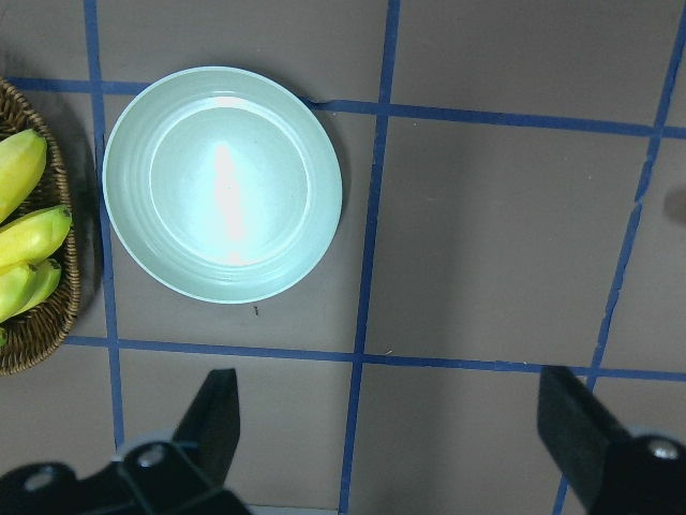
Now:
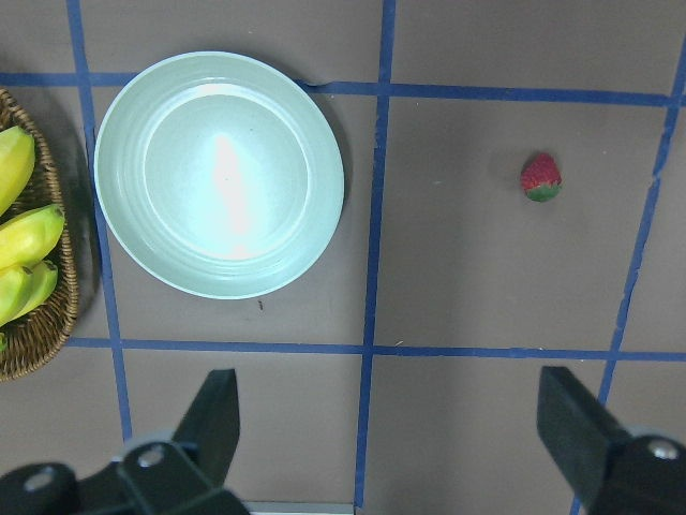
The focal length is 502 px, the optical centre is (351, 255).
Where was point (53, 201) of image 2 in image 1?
[61, 201]
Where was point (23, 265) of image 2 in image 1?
[29, 262]
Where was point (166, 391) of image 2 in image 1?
[160, 391]
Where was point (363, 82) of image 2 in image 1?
[364, 101]
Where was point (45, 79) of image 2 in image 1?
[59, 85]
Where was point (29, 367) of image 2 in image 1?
[27, 363]
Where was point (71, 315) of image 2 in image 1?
[71, 313]
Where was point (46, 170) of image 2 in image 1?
[56, 171]
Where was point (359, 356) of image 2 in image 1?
[349, 364]
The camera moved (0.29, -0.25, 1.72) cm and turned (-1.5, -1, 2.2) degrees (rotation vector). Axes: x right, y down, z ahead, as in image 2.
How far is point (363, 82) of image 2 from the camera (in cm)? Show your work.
Match in image 1: (364, 101)
Lens distortion: small
Without the rotation = (364, 101) rotated by (1.5, 1, -2.2) degrees = (367, 86)
Shift in x = 367 - 363 = 4 px, too small to triangulate
Depth: about 39.7 cm
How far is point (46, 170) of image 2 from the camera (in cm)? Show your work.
Match in image 1: (56, 171)
Lens distortion: small
Without the rotation = (56, 171) rotated by (1.5, 1, -2.2) degrees = (63, 170)
Shift in x = 63 - 46 = 17 px
Pixels from centre = 63 - 351 = -288 px
Depth = (focal length * move right - pixels from centre * move ahead) / shift = (502 * 0.29 - (-288) * 1.72) / 17 = (145.58 - (-495.36)) / 17 = 640.94 / 17 = 37.7 cm
